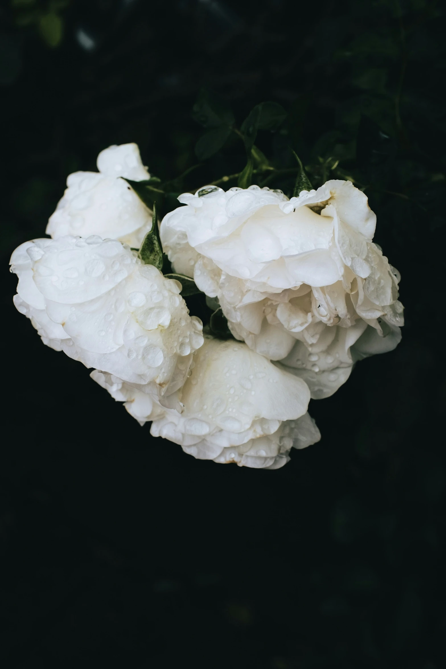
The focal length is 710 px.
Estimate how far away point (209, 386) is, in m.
0.251
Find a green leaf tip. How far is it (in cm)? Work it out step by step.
Pixel: (152, 245)
Edge pixels: (151, 264), (154, 202)
Apparent size = √((154 − 151)² + (264 − 202)²) = 62 px
Physical size ≈ 2.1 cm
Distance = focal length × physical size ÷ apparent size = 710 × 2.1 ÷ 62 = 24.0 cm
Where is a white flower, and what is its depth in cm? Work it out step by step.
Pixel: (289, 266)
Edge pixels: (164, 218), (401, 310)
Apparent size = √((401 − 164)² + (310 − 218)²) = 254 px
Physical size ≈ 8.2 cm
Distance = focal length × physical size ÷ apparent size = 710 × 8.2 ÷ 254 = 22.9 cm
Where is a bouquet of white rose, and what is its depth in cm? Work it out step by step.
Pixel: (249, 285)
Edge pixels: (10, 261), (398, 341)
Apparent size = √((398 − 10)² + (341 − 261)²) = 396 px
Physical size ≈ 13.3 cm
Distance = focal length × physical size ÷ apparent size = 710 × 13.3 ÷ 396 = 23.8 cm
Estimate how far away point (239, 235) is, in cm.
22.7
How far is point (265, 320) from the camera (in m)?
0.250
